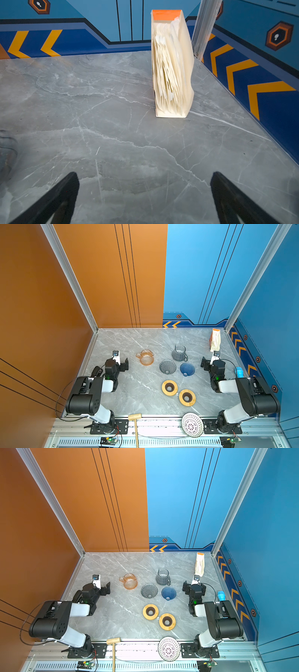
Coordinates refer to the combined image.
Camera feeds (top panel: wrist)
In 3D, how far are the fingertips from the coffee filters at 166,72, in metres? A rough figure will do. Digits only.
0.15
